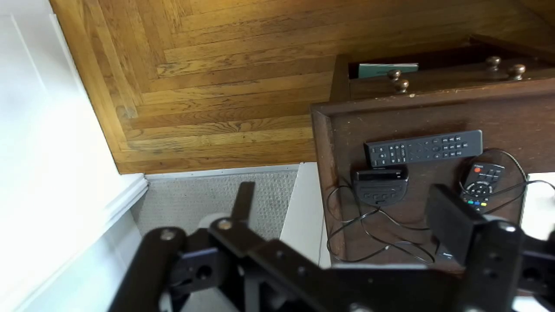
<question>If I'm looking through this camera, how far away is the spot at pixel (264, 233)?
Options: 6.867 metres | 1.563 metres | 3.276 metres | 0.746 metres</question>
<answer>1.563 metres</answer>
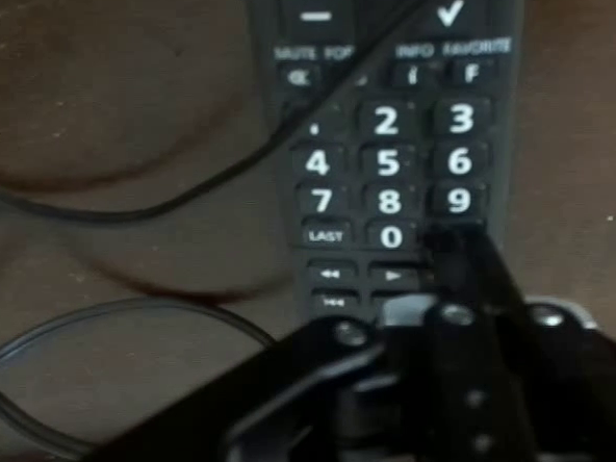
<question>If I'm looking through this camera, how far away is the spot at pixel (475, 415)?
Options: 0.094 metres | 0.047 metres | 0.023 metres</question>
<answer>0.094 metres</answer>
